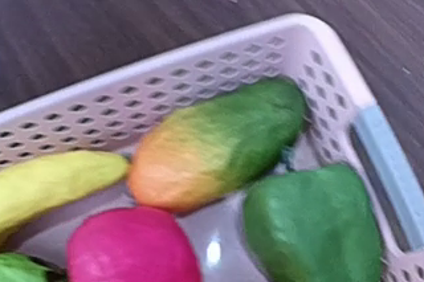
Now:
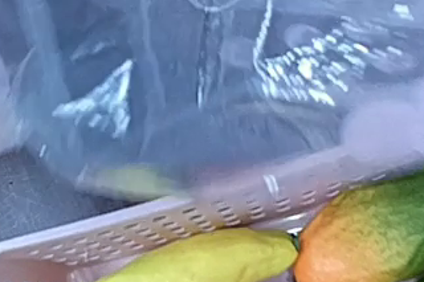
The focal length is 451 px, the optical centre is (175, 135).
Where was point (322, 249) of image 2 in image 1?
[149, 158]
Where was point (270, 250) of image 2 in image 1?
[100, 159]
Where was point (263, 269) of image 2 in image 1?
[94, 175]
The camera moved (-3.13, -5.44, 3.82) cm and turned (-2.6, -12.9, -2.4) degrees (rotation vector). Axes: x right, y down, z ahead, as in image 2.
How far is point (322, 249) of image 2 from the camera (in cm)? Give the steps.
In image 1: (149, 158)
Lens distortion: too large to triangulate
Depth ≈ 21.1 cm
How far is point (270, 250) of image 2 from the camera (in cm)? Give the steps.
In image 1: (100, 159)
Lens distortion: too large to triangulate
Depth ≈ 21.1 cm
